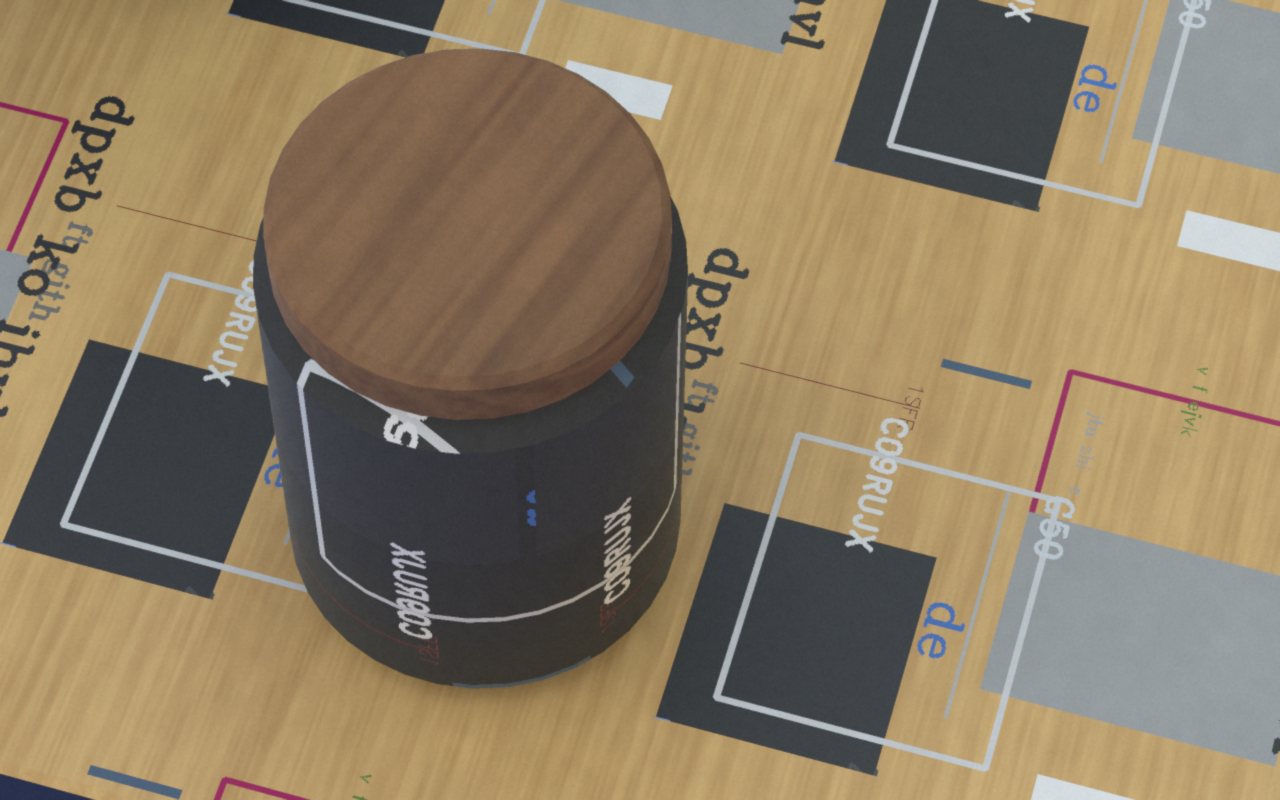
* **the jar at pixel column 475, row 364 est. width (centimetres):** 8.4
